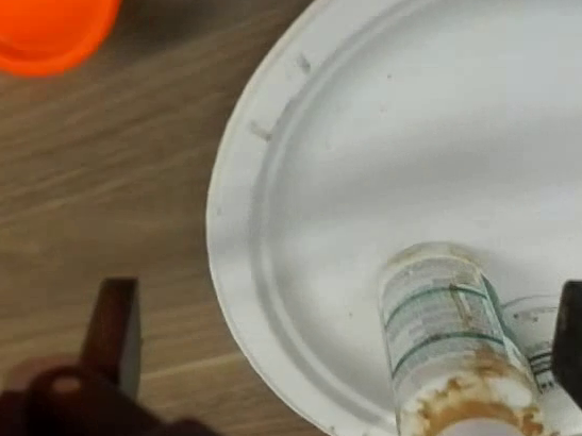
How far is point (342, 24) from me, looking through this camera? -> Looks like 9.3 in.
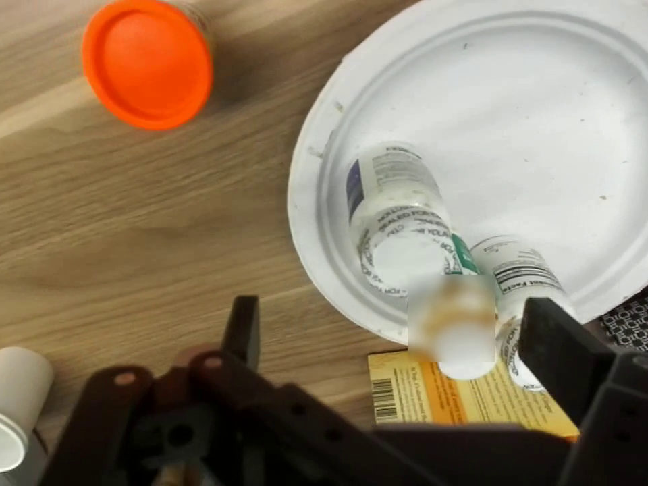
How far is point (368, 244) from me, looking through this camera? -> Looks like 8.1 in.
